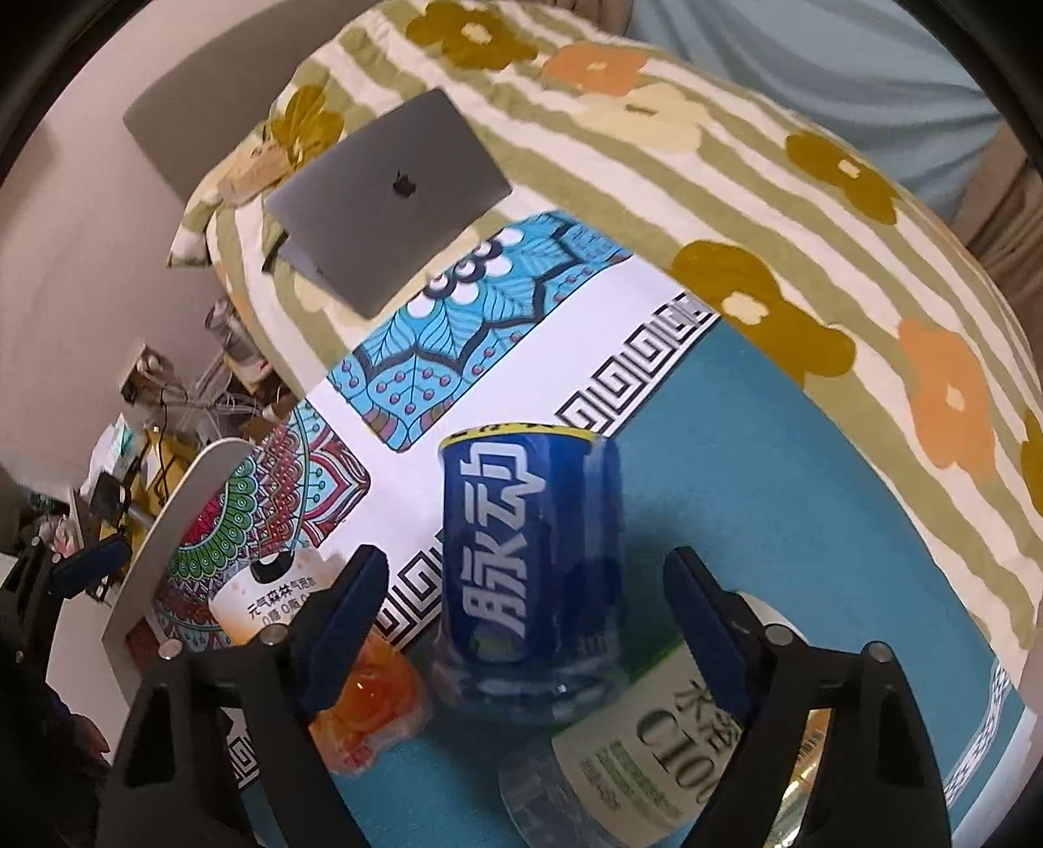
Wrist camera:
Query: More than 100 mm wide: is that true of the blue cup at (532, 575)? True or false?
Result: false
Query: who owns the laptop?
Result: Can't tell who owns it from the photo.
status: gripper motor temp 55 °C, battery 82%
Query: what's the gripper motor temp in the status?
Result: The gripper motor temp is 55 °C.
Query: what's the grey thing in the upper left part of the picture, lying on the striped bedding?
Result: That's a laptop with an Apple logo on its lid.
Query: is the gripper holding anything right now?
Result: It doesn't look like it's holding anything, the jaws are open with a gap between them.
